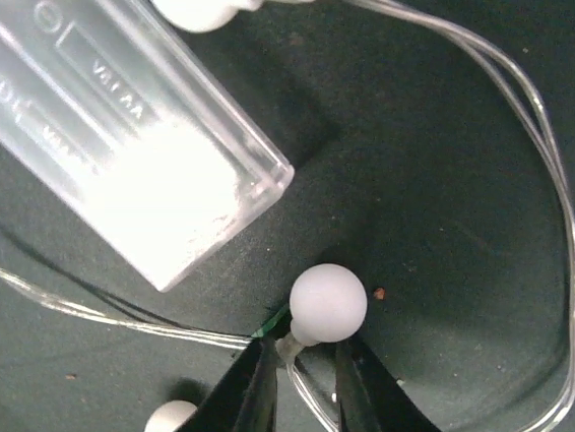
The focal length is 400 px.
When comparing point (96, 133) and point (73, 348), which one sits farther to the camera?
point (73, 348)

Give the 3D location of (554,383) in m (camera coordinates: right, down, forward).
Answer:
(0.061, 0.038, 0.088)

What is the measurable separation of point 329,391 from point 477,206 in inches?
2.29

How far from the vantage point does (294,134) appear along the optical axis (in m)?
0.08

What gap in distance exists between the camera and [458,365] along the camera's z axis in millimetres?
90

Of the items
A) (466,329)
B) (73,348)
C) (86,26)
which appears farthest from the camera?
(73,348)

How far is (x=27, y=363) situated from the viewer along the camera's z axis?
0.11 meters

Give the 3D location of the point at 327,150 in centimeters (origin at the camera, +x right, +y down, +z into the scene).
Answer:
(0.8, -1.2, 7.6)

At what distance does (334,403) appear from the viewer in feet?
0.33

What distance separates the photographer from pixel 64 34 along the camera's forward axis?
0.06 meters

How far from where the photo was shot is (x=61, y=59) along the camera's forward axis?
0.06 m

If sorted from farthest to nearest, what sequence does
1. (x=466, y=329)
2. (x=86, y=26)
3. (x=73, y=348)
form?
1. (x=73, y=348)
2. (x=466, y=329)
3. (x=86, y=26)

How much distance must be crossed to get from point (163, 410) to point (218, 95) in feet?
0.27

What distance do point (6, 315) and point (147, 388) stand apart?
0.04 meters

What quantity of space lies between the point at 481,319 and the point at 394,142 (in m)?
0.04

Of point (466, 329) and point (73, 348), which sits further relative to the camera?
point (73, 348)

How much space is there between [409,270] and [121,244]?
5.7 centimetres

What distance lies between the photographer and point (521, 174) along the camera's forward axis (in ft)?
0.23

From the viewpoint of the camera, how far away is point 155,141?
65mm

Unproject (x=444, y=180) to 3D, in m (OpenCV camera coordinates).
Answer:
(0.030, -0.007, 0.074)

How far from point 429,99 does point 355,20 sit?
1.9 centimetres

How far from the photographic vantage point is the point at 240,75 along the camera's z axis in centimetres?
7.3
